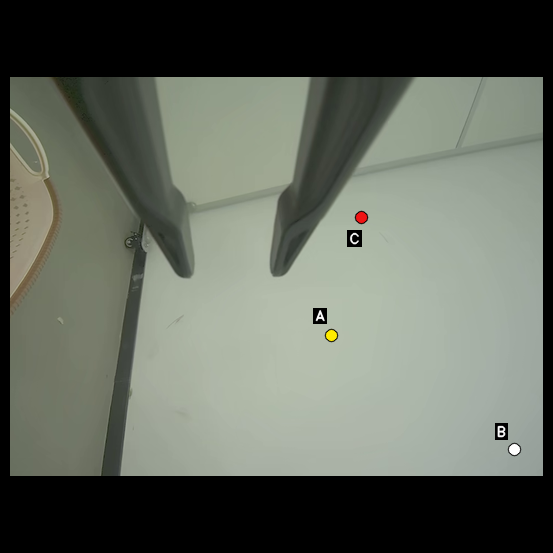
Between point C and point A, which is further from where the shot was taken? Of point A and point C, the camera is farther from point C.
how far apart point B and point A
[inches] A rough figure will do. From point B to point A it is 16 inches.
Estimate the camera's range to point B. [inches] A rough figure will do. Point B appears at a camera distance of 22 inches.
